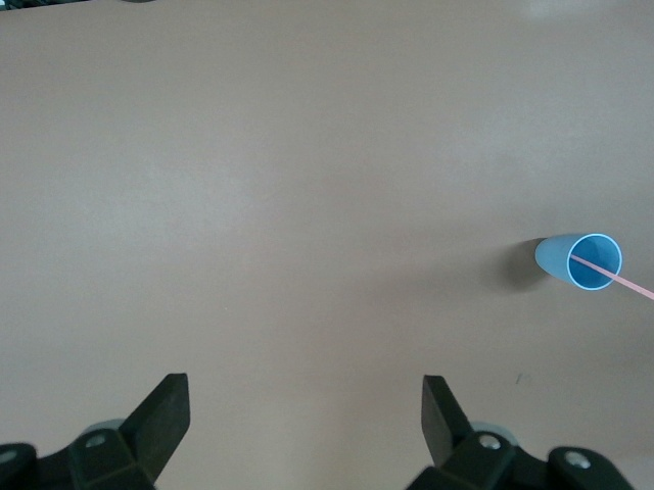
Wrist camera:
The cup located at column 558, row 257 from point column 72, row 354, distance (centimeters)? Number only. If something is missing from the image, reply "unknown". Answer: 76.1
